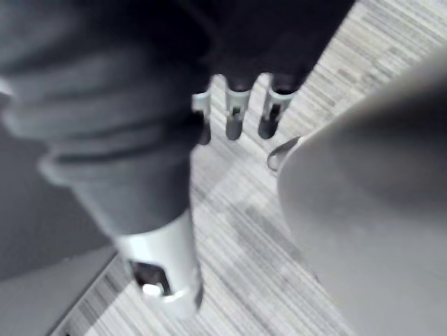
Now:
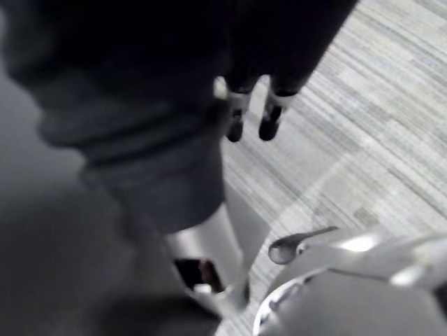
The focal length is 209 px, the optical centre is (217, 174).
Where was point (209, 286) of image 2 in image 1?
on the gripper
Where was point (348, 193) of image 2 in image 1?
[243, 204]
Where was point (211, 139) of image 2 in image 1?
on the gripper
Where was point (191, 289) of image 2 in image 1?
on the gripper
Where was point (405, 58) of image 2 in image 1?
hidden
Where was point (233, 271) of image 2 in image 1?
on the gripper
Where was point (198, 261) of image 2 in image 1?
on the gripper
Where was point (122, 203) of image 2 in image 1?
on the gripper
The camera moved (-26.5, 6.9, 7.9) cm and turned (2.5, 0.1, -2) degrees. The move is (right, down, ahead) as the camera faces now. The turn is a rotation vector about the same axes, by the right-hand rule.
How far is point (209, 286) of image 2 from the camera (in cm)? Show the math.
Match in image 1: it moves with the camera, so can't triangulate
Depth by eye ≈ 7.8 cm
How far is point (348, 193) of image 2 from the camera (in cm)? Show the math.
Match in image 1: (243, 204)
Lens distortion: small
Without the rotation = (243, 204) rotated by (-2.5, -0.1, 2) degrees = (242, 214)
Shift in x = 242 − 348 = -106 px
Pixels from centre = 242 − 217 = 25 px
Depth = (focal length × move right − pixels from centre × move ahead) / shift = (209 × (-26.5) − 25 × 7.9) / (-106) = (-5538.5 − 197.5) / (-106) = -5736 / (-106) = 54.1 cm
